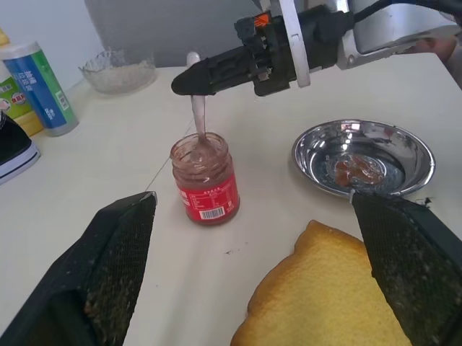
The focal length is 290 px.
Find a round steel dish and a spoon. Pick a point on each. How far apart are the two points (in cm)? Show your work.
Round steel dish: pixel (404, 147), depth ~ 29.7 cm
Spoon: pixel (197, 115), depth ~ 25.4 cm
Gap in the image plane ~ 21.3 cm
Depth gap = 29.7 - 25.4 = 4.3 cm
Total distance = sqrt(gap in the image plane**2 + depth gap**2) = sqrt(21.3**2 + 4.3**2) = 21.7 cm
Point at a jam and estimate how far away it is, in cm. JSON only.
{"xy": [206, 178], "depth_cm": 23.6}
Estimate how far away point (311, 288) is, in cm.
19.3
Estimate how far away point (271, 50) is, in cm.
20.7
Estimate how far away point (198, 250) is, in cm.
25.7
